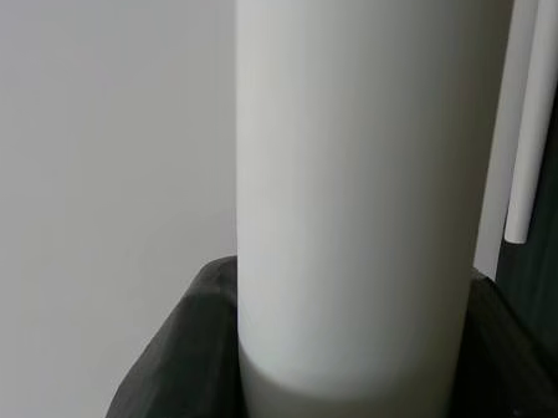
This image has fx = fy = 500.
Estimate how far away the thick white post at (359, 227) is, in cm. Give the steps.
True size ≈ 2.9 cm
Edges: (237, 227), (475, 227)
Size in pixels = 475 - 237 = 238 px
Depth = focal length · true size / size in pixels = 500 · 2.9 / 238 = 6.1 cm
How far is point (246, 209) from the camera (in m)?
0.06
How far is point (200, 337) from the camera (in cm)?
6.4
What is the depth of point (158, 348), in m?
0.06
